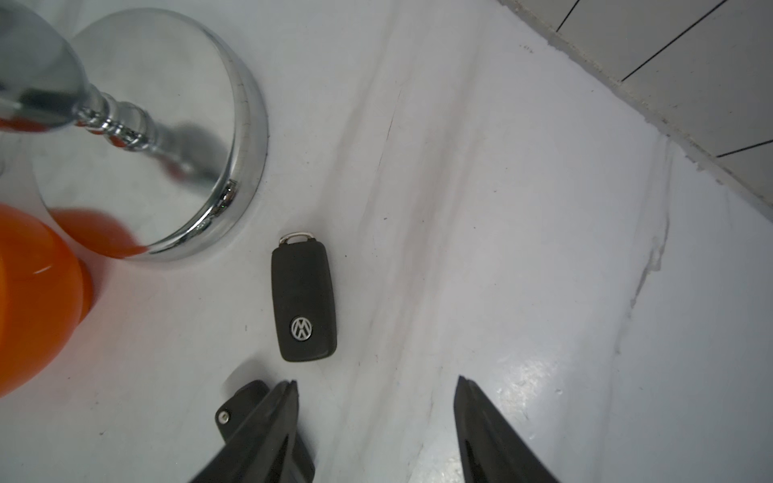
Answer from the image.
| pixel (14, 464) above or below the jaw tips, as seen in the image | below |
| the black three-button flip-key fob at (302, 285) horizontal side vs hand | left |
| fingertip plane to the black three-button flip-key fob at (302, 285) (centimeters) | 6.7 |
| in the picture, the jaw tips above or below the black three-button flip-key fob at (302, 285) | below |
